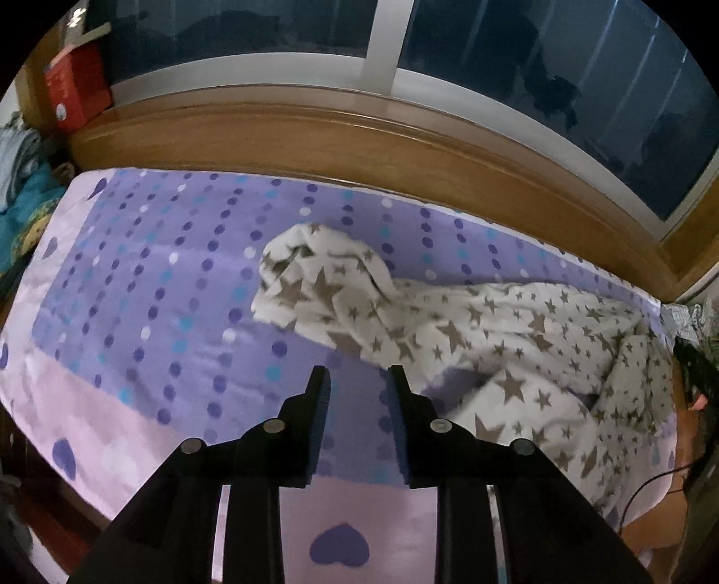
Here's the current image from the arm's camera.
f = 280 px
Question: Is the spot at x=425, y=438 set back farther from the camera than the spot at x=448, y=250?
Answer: No

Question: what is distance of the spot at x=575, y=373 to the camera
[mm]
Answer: About 236 millimeters

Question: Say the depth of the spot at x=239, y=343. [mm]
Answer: About 214 millimeters

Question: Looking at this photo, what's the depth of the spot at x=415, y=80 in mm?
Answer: About 265 millimeters

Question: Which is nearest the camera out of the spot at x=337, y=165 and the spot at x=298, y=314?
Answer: The spot at x=298, y=314

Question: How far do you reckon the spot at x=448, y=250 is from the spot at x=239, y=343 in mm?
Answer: About 235 millimeters

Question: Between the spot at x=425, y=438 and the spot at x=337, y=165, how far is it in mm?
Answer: About 289 millimeters

